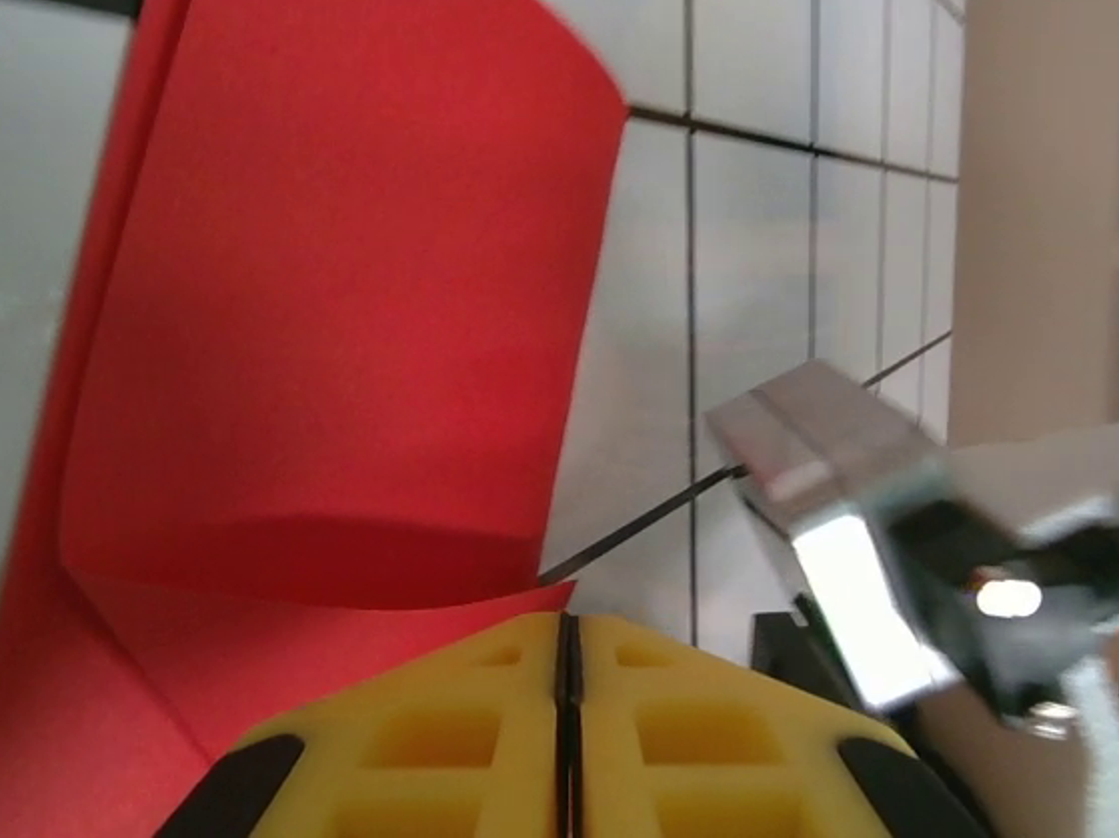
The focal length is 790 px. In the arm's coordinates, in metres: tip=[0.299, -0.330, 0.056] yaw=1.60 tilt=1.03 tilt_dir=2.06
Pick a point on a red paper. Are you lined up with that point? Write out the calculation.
Red paper: pixel (311, 389)
Spot straight below the gripper: (321, 578)
Offset right in the image: about -0.001 m
Offset up in the image: about 0.029 m
Image right, in the arm's axes = (cos(yaw), sin(yaw)) = (cos(1.60), sin(1.60)) = (-0.029, 1.000)
Image up, in the arm's axes = (-sin(yaw), cos(yaw)) = (-1.000, -0.029)
Move = offset right * image right + offset up * image up = -0.001 * (-0.029, 1.000) + 0.029 * (-1.000, -0.029) = (-0.029, -0.002) m
Goal = tip + move = (0.299, -0.330) + (-0.029, -0.002) = (0.270, -0.332) m
Length of the move = sqrt((-0.029)^2 + (-0.002)^2) = 0.029 m
Lined up (within 0.02 m)? 0.029 >= 0.02, so no
